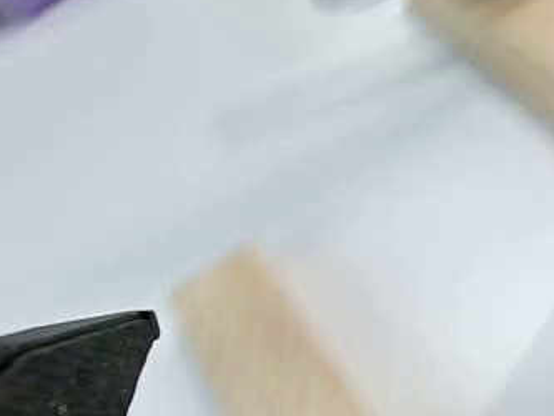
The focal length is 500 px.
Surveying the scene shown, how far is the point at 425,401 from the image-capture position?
0.466 ft

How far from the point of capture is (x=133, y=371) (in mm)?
94

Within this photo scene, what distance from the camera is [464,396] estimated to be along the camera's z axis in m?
0.139

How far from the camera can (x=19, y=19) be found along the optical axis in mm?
490

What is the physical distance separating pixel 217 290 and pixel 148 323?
0.077m

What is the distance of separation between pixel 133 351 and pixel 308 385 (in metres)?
0.063

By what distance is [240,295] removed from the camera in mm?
173

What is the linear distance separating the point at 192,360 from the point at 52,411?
0.118m

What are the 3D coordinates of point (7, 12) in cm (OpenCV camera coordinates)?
(-20.7, -15.0, 48.6)

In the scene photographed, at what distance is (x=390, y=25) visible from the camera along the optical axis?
0.295 m

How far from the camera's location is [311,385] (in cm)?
14.1

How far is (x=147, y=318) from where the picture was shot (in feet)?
0.333

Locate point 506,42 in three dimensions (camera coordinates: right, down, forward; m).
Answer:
(0.096, -0.070, 0.211)

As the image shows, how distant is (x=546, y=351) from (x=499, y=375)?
0.054 ft

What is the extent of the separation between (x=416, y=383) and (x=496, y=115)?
12.9 centimetres

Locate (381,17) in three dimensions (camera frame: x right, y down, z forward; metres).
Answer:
(0.061, -0.108, 0.303)

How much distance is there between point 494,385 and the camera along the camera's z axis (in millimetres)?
137
